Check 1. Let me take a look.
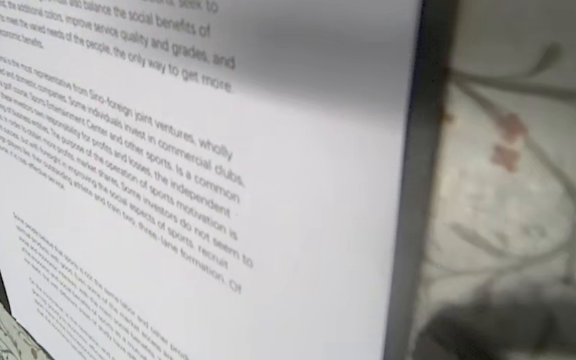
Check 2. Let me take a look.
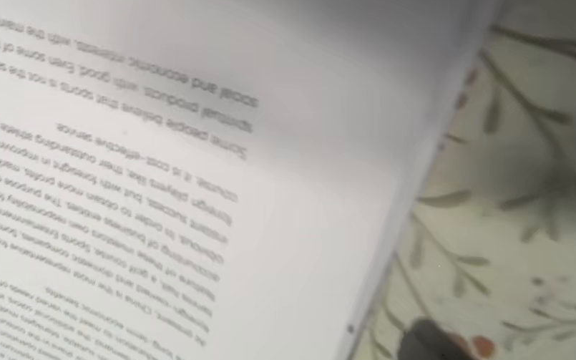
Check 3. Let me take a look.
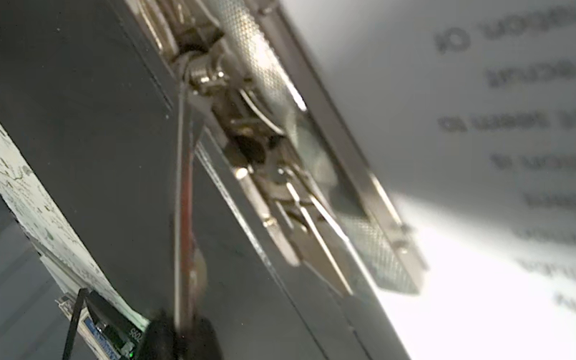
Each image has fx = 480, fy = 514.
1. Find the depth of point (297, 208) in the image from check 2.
Around 13.3cm.
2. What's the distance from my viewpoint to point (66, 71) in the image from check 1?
Around 14.1cm.
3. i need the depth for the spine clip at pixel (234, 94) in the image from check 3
Around 9.7cm.
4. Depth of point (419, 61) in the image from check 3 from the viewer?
Around 7.2cm.
